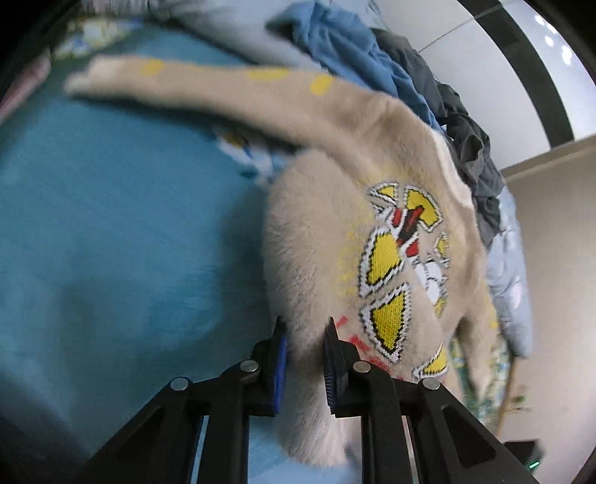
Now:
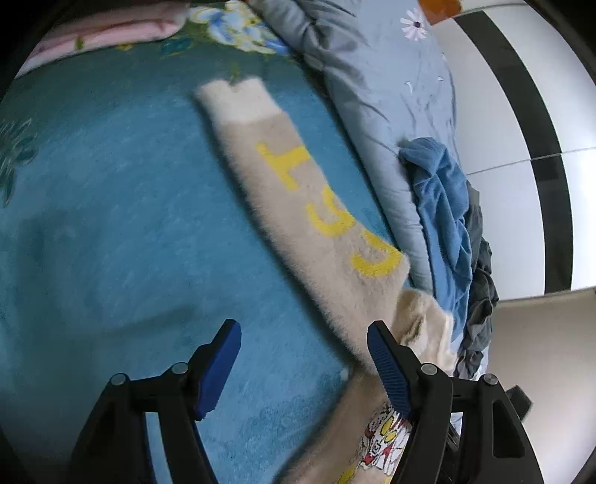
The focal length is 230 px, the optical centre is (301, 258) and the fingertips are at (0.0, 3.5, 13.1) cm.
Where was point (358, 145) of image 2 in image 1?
[221, 40]
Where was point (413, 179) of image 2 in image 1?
[293, 37]
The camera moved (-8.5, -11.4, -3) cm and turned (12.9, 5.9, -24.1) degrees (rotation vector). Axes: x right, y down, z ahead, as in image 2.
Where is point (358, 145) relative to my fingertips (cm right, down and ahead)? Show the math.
In image 1: (221, 40)
Lens distortion: significant, but it mostly cancels in the depth
With the camera's turn undone = (221, 40) rotated by (-12.9, -5.9, 24.1) degrees = (284, 103)
Parallax in x = 284 - 358 = -74 px
Pixels from centre = 284 - 301 = -17 px
Depth = (focal length * move right - pixels from centre * move ahead) / parallax = (230 * (-8.5) - (-17) * (-3)) / (-74) = (-1955 - 51) / (-74) = -2006 / (-74) = 27.1 cm
Right of the camera ~ 7.6 cm
Down from the camera ~ -15.0 cm
Offset = (right, down, depth) - fingertips = (7.6, -15.0, 27.1) - (0.0, 3.5, 13.1) = (7.6, -18.5, 14.0) cm
Between the fingers? no
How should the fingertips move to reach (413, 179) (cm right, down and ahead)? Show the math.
In image 1: (293, 37)
Lens distortion: too large to triangulate
Depth by eye ~ 28.7 cm
Right of the camera ~ 16.1 cm
Down from the camera ~ -11.4 cm
Offset = (right, down, depth) - fingertips = (16.1, -11.4, 28.7) - (0.0, 3.5, 13.1) = (16.1, -14.9, 15.6) cm
Between the fingers? no
